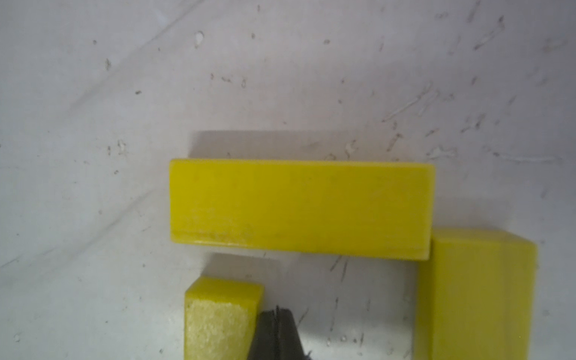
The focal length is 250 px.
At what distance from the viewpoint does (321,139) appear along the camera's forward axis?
3.86 inches

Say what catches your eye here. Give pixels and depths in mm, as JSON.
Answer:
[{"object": "top bar", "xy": [300, 209], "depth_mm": 86}]

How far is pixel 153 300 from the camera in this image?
0.11m

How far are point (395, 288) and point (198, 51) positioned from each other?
0.12m

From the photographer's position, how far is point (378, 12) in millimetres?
94

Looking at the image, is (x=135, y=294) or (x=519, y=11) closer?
(x=519, y=11)

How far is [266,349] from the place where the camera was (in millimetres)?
73

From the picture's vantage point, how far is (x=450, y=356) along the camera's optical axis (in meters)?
0.09

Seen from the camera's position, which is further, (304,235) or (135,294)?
(135,294)

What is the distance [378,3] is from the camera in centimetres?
9.4

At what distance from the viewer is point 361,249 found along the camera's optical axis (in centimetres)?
8.5

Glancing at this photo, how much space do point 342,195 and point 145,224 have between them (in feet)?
0.28

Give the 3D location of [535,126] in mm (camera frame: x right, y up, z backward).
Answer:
(84, 17, -92)

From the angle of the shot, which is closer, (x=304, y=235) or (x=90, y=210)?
(x=304, y=235)

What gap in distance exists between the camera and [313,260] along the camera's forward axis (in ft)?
0.34

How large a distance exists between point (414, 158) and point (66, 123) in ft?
0.48

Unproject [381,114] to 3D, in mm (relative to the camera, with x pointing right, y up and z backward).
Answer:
(34, 22, -96)

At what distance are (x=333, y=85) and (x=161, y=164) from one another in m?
0.08
